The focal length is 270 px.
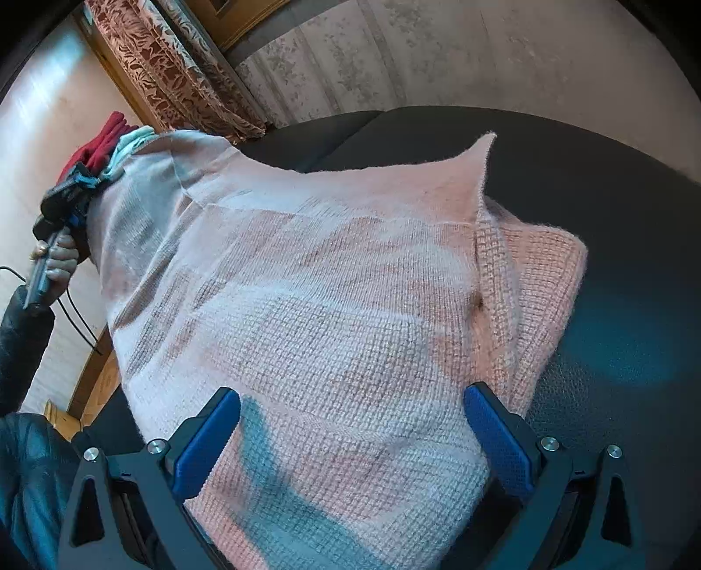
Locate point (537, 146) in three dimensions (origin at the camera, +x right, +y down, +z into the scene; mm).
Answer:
(201, -164, 200)

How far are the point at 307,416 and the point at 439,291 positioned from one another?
0.09 m

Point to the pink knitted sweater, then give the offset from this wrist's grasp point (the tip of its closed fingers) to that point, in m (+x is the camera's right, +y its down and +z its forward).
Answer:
[316,307], offset (-0.018, -0.033, 0.008)

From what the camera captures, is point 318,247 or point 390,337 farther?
point 318,247

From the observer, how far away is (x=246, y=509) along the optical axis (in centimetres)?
8.6

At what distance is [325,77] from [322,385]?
60.6 centimetres

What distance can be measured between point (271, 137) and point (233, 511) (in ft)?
2.31

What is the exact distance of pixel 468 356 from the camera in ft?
0.37

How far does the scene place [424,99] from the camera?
1.208 ft

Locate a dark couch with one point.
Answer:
(592, 184)

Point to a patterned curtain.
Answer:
[175, 66]

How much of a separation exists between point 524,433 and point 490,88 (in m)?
0.45

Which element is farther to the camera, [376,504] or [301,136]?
[301,136]

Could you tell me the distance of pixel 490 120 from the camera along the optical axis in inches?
10.28

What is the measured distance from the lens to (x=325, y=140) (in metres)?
0.38

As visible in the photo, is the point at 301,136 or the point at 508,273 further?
the point at 301,136

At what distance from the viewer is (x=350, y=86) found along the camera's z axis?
1.394ft

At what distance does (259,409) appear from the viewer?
113 mm

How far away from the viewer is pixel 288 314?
138 mm

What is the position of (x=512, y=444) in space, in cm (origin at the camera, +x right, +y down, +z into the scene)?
(4.9, 4.3, 6.1)
